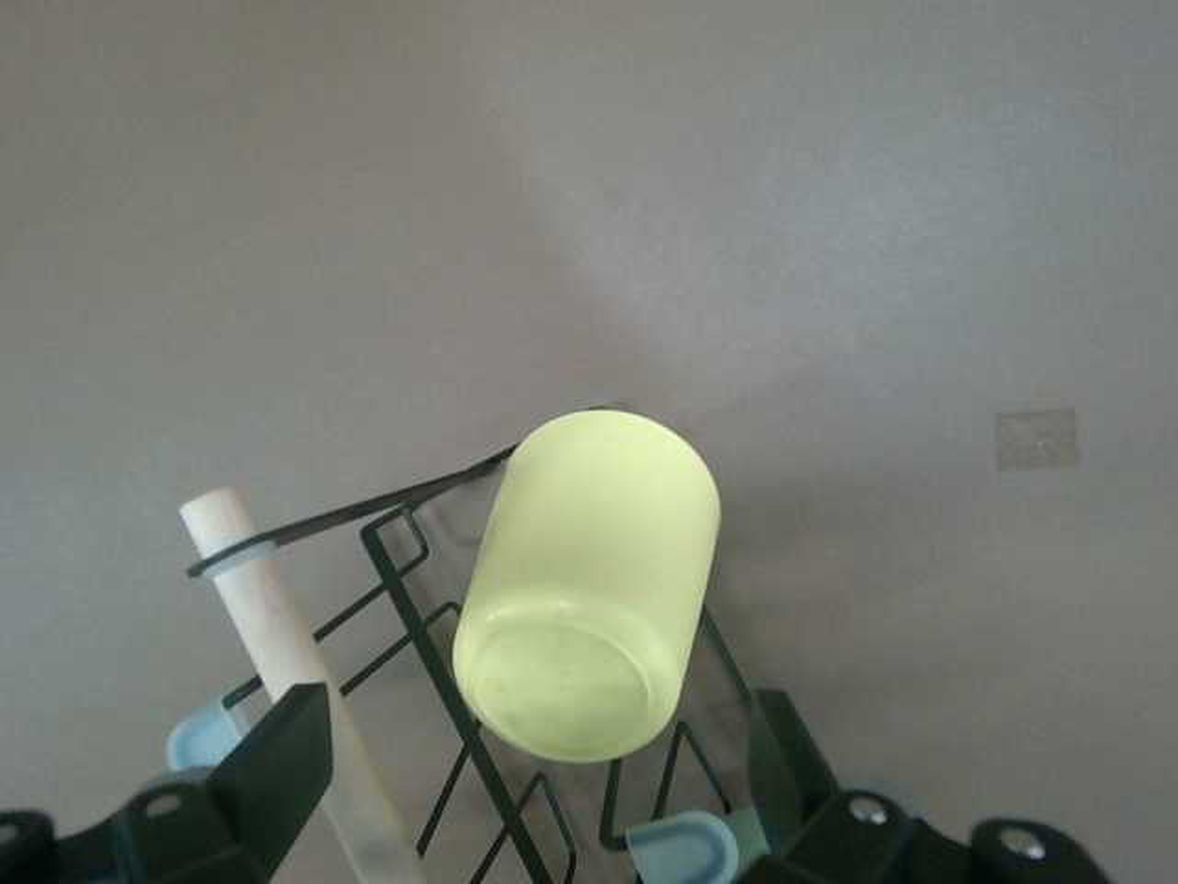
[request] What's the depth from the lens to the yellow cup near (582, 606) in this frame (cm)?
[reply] 16.5
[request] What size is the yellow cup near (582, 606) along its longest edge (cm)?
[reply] 9.5
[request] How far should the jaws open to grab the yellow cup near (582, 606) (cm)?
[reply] 5.9
